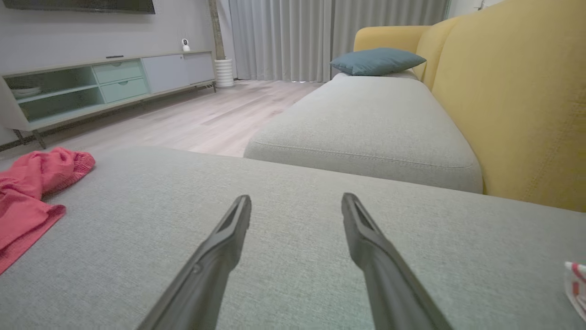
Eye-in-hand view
Please tell me whether pixel (419, 136) or pixel (88, 129) is farther from the camera.
Answer:
pixel (88, 129)
Depth reading at pixel (202, 32)? In meters, please. Digits only.
Answer:
2.998
What distance separates pixel (392, 67) from the camera? In meters, please. Digits only.
Answer:
1.382
